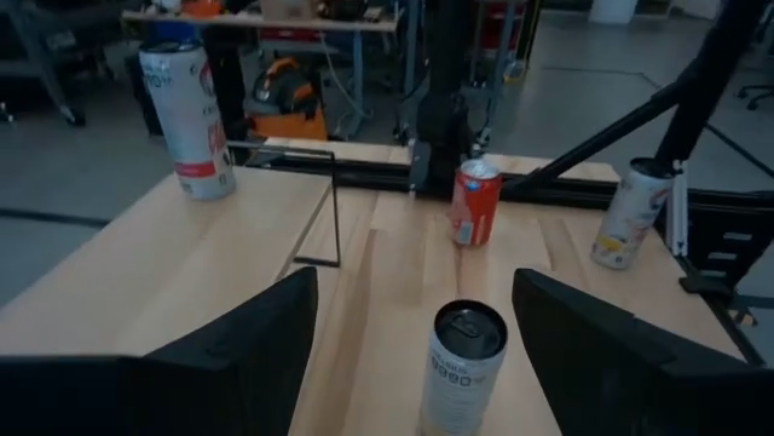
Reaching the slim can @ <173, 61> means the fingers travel 8 inches left, 3 inches up and 11 inches forward.
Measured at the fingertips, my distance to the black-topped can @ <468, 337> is 8 inches.
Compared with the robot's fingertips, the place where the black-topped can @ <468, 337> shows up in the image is lower.
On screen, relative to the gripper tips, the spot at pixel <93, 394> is lower.
